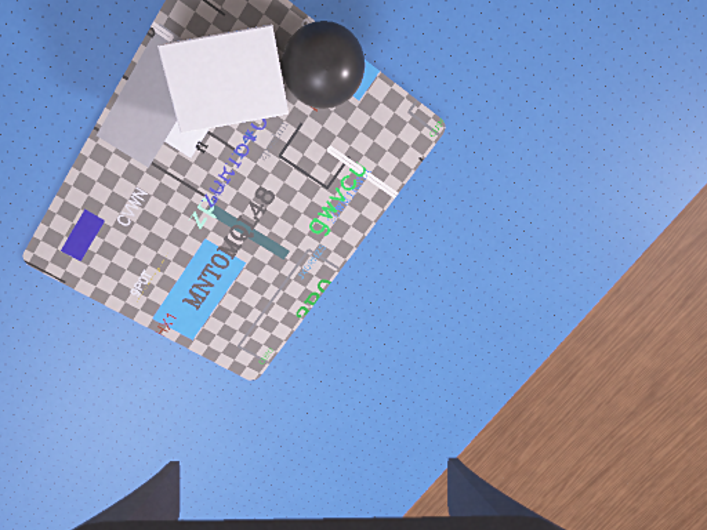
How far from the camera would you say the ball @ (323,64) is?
about 36.9 cm
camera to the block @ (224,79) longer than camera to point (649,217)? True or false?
false
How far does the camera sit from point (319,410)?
about 54.2 cm
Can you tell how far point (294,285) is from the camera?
about 48.7 cm
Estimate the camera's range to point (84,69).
about 40.3 cm
